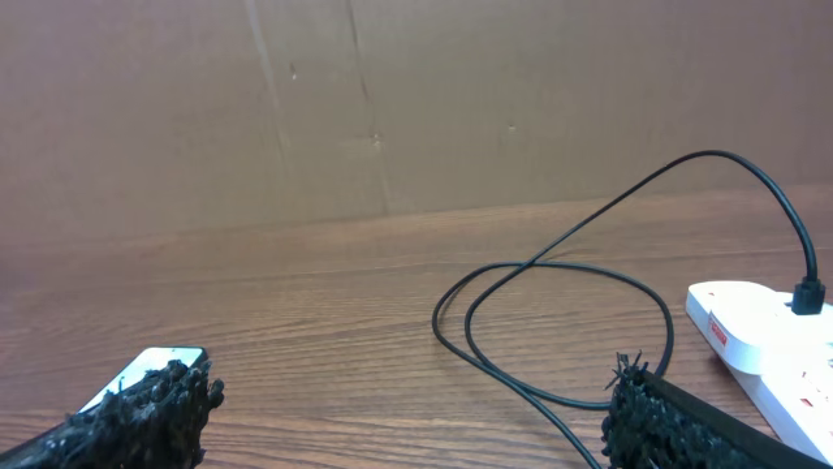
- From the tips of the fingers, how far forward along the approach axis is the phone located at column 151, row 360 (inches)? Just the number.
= 10
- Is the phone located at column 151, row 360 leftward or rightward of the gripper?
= left
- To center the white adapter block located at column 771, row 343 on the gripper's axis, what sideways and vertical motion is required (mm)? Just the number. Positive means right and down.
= (+219, +97)
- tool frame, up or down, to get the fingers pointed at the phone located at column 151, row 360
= down
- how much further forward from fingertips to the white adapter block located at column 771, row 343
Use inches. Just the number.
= 5
